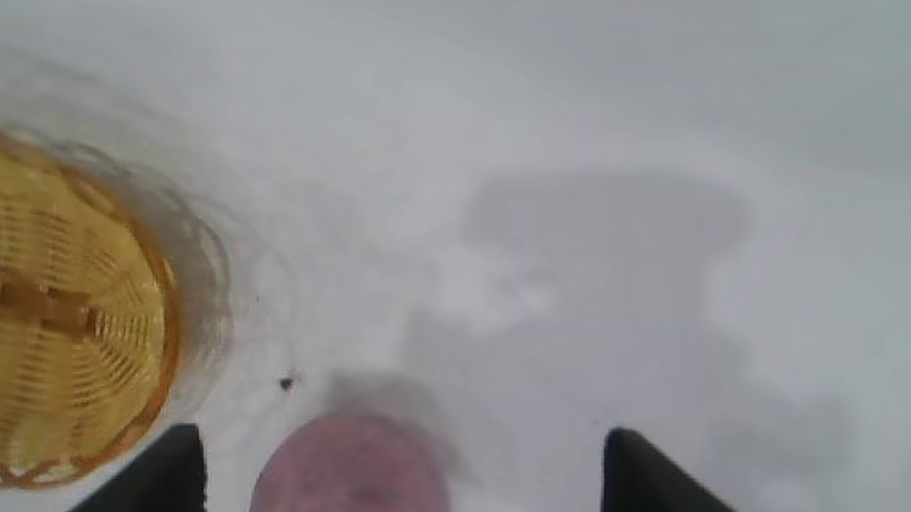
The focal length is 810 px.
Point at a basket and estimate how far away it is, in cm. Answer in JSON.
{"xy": [40, 321], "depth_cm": 30.0}
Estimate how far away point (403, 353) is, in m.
0.278
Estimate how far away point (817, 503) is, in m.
0.250
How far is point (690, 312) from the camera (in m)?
0.258
